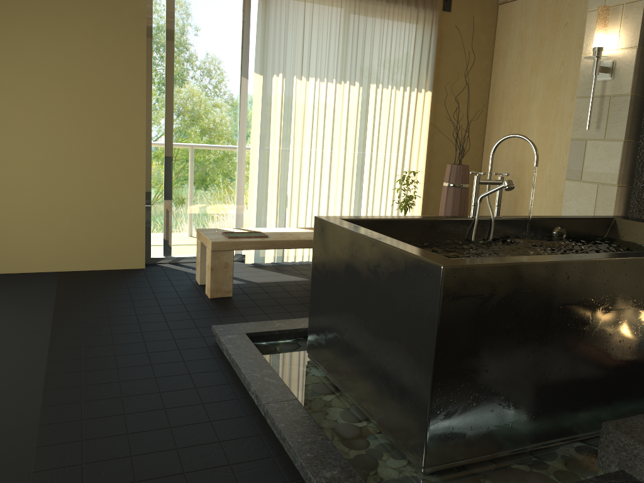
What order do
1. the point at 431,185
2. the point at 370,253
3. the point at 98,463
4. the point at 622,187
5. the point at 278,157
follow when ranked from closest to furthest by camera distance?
1. the point at 98,463
2. the point at 370,253
3. the point at 622,187
4. the point at 278,157
5. the point at 431,185

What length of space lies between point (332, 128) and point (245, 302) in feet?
6.26

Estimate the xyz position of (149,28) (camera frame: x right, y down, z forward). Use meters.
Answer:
(-1.36, -1.61, 4.38)

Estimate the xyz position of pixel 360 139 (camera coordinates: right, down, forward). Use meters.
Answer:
(0.35, -0.85, 5.07)

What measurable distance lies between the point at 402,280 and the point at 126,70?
10.4 feet

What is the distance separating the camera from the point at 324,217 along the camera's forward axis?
2.70m

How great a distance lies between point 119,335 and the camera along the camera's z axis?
305 cm

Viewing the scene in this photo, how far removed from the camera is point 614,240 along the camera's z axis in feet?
10.7

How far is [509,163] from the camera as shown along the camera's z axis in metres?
5.32

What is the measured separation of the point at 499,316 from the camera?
6.21 ft

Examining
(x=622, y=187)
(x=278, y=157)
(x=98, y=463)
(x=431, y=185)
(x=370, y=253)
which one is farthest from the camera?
(x=431, y=185)

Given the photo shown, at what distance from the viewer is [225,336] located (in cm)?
290

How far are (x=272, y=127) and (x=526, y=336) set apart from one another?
10.6ft

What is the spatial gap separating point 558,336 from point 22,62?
12.7ft

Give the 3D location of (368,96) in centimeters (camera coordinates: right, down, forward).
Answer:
(42, -122, 500)

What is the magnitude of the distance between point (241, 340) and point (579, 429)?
62.6 inches

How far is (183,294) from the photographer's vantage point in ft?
12.8

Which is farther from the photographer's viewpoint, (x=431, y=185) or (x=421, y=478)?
(x=431, y=185)

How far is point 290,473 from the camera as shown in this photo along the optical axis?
1891mm

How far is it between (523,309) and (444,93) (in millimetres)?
3823

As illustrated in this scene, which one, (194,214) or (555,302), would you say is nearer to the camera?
(555,302)

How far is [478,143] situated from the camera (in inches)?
222

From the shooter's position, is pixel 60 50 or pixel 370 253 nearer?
pixel 370 253
